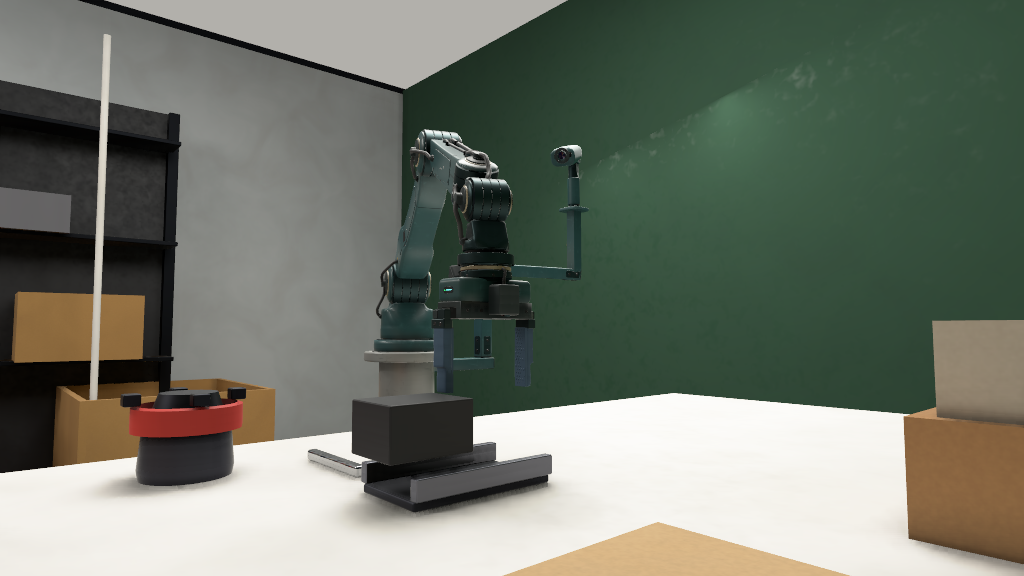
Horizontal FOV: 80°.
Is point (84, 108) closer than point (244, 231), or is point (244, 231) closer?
point (84, 108)

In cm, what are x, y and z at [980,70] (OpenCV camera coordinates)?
(169.1, -78.5, 222.5)

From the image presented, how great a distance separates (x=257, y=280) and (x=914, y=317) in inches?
154.53

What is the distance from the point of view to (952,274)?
2.262 m

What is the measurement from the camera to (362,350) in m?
4.905

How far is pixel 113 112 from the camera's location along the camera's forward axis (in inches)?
143.55

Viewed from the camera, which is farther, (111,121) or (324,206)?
(324,206)

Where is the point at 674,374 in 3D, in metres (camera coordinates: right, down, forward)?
(0.825, 0.439, 3.131)

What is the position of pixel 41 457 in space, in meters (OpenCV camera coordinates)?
(-2.551, 0.919, 3.343)

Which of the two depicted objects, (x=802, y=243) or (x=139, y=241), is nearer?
(x=802, y=243)

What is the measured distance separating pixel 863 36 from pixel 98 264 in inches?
137.77

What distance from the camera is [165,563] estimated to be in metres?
0.457

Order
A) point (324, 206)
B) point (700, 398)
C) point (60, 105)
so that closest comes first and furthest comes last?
point (700, 398) → point (60, 105) → point (324, 206)

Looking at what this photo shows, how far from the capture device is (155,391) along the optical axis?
3686 millimetres

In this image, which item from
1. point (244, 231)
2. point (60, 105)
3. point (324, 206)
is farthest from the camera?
point (324, 206)

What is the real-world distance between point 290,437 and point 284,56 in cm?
282.2

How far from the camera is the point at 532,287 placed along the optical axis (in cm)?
395.1

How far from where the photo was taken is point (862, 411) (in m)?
1.297

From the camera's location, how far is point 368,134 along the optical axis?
5.038 m

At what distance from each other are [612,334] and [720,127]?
121.9cm

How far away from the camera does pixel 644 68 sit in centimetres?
335.7

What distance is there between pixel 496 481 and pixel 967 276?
2.310 metres

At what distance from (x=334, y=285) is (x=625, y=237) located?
2.441 m
